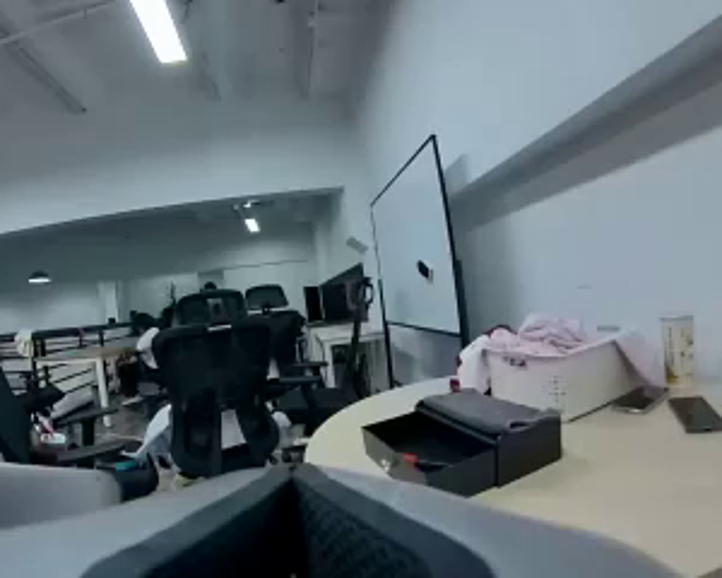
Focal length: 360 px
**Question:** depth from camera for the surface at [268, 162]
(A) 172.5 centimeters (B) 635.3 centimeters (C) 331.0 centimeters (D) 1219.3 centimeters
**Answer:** C

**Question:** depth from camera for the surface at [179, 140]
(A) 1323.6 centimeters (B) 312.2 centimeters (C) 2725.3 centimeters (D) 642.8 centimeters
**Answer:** B

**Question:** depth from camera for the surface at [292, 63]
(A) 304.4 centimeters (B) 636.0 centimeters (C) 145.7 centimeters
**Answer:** A

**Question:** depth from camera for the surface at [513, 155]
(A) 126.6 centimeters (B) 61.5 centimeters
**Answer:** A

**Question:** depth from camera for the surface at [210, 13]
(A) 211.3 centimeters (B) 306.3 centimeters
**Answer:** A

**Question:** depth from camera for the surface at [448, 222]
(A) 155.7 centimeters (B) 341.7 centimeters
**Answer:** A

